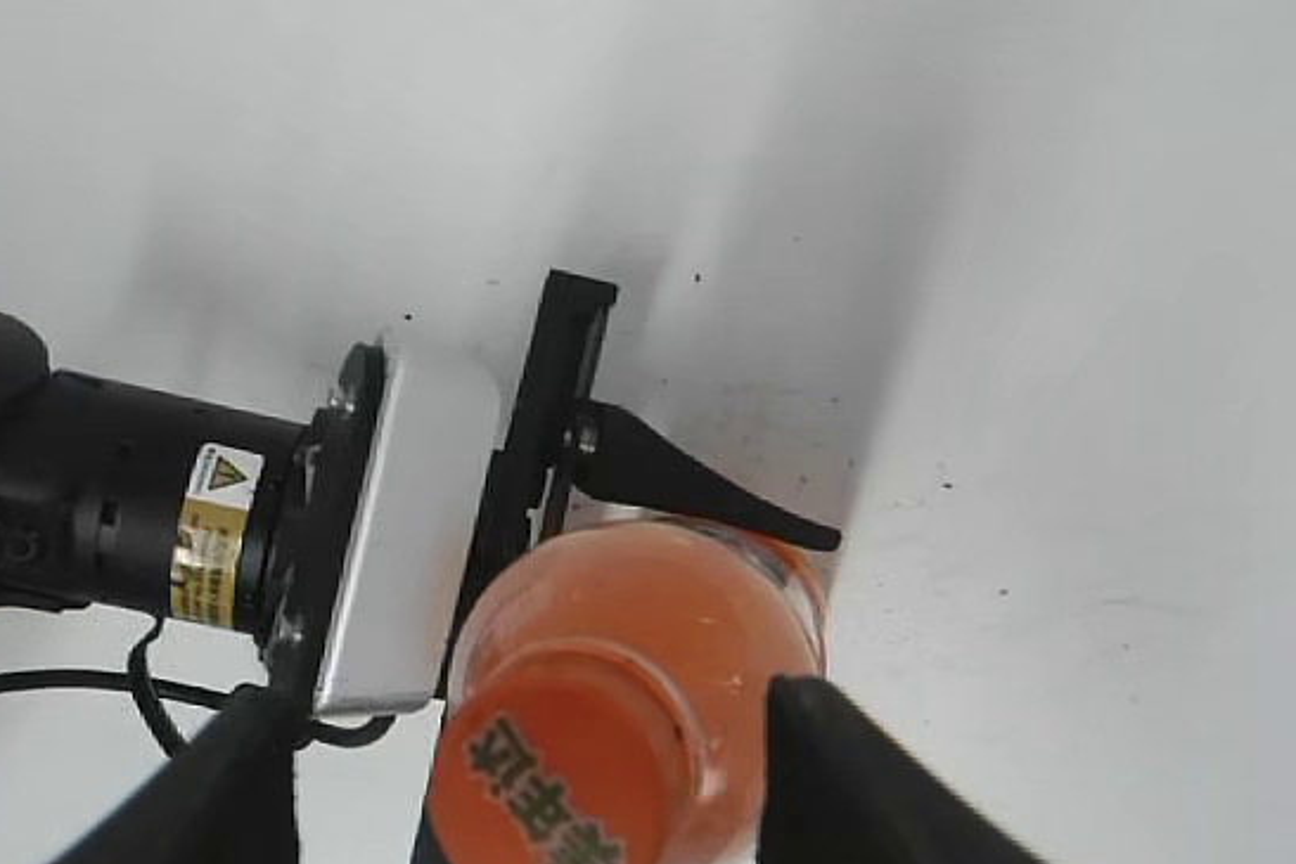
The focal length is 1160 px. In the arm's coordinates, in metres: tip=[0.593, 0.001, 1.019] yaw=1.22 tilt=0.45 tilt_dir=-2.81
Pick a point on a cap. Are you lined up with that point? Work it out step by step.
Cap: at (567, 803)
Going straight down, the gripper lands at: (556, 745)
Gap right in the picture ≈ 0.001 m
Gap up in the picture ≈ -0.006 m
Picture right, in the arm's axes = (cos(yaw), sin(yaw)) = (cos(1.22), sin(1.22)) = (0.344, 0.939)
Picture up, in the arm's axes = (-sin(yaw), cos(yaw)) = (-0.939, 0.344)
Move = gap right * picture right + gap up * picture up = 0.001 * (0.344, 0.939) + (-0.006) * (-0.939, 0.344) = (0.006, -0.001) m
Goal = tip + move = (0.593, 0.001) + (0.006, -0.001) = (0.599, 0.000) m
Length of the move = sqrt(0.006^2 + (-0.001)^2) = 0.006 m
Lined up (within 0.02 m)? 0.006 < 0.02, so yes
